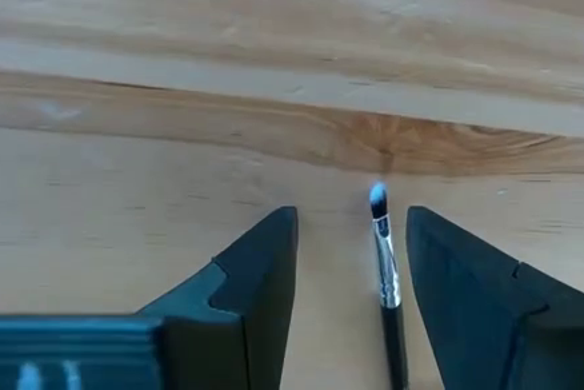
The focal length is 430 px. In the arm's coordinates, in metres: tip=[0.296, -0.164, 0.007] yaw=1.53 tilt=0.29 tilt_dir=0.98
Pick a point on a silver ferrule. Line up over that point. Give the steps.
Silver ferrule: pixel (388, 275)
Going straight down, the gripper lands at: (349, 211)
Offset right in the picture ≈ 0.012 m
Offset up in the picture ≈ -0.023 m
Picture right, in the arm's axes = (cos(yaw), sin(yaw)) = (cos(1.53), sin(1.53)) = (0.041, 0.999)
Picture up, in the arm's axes = (-sin(yaw), cos(yaw)) = (-0.999, 0.041)
Move = offset right × picture right + offset up × picture up = 0.012 × (0.041, 0.999) + (-0.023) × (-0.999, 0.041) = (0.023, 0.011) m
Target = tip + move = (0.296, -0.164) + (0.023, 0.011) = (0.319, -0.153) m
Length of the move = √(0.023² + 0.011²) = 0.025 m
Lined up before the move (within 0.02 m)? 0.025 ≥ 0.02, so no
